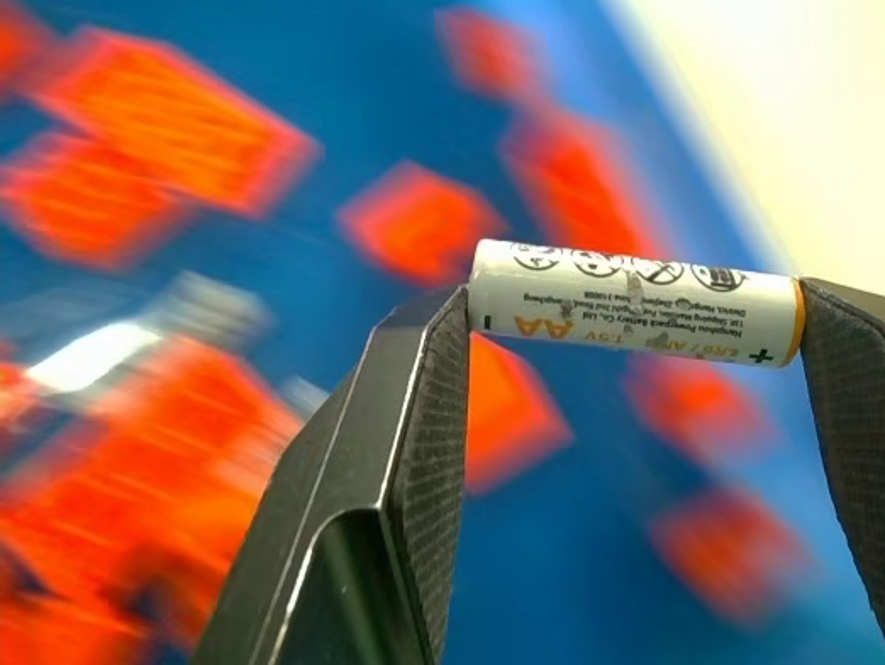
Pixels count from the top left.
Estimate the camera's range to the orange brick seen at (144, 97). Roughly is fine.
20 cm
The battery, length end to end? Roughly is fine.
5 cm
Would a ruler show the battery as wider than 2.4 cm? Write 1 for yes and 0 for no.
0
